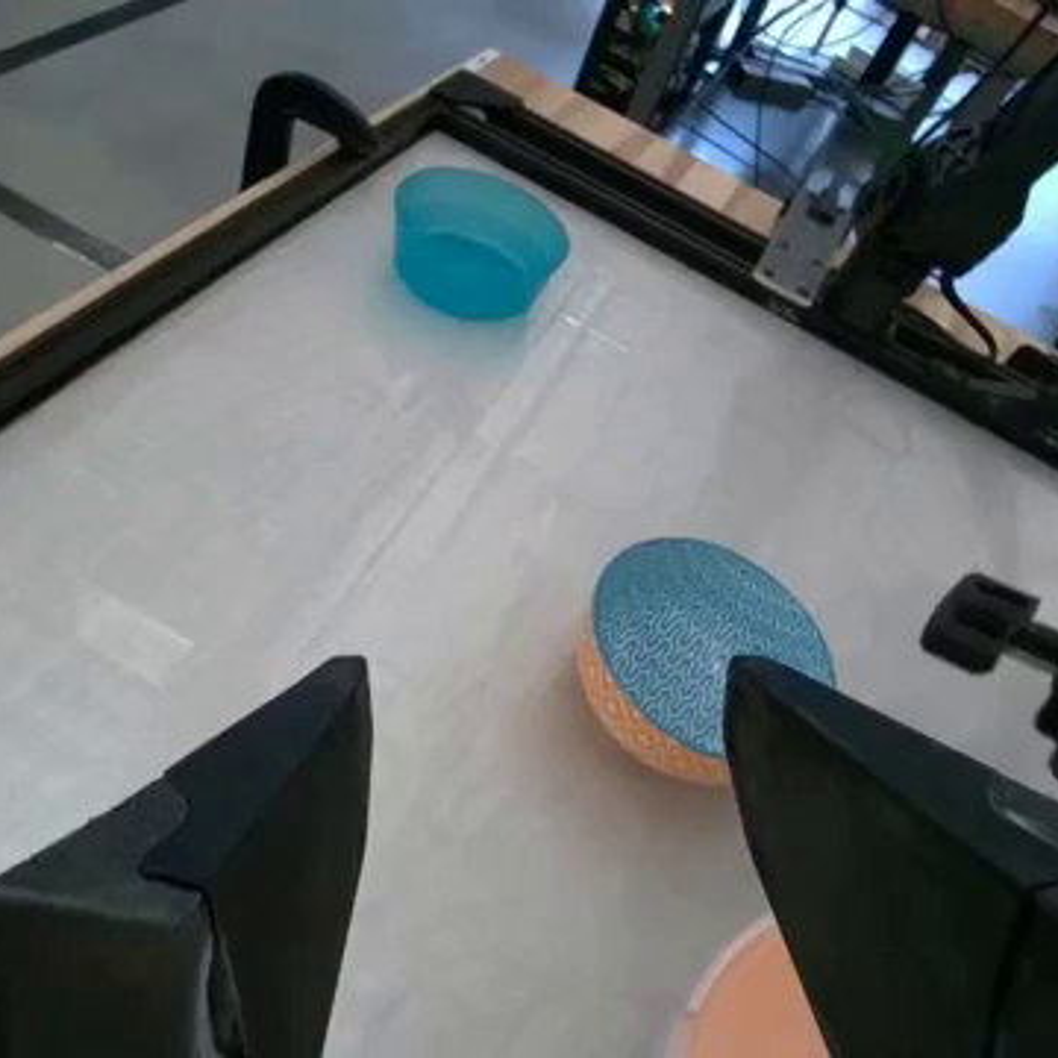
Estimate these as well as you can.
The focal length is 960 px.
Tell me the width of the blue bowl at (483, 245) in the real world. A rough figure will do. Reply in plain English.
Looks like 11 centimeters.
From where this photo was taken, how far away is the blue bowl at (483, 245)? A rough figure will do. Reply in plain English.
About 61 centimeters from the camera.
